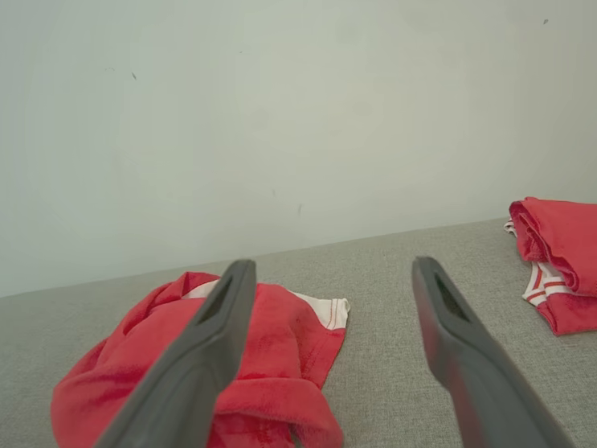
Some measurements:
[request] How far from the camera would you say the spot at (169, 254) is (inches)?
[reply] 28.5 inches
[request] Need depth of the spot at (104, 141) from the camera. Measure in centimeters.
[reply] 66.8 centimeters
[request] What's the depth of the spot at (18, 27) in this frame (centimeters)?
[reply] 63.1 centimeters
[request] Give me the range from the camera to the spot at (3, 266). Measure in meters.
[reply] 0.803 meters
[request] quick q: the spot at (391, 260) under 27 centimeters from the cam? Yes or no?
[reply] No
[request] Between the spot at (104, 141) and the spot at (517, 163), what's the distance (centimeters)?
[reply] 63.5 centimeters
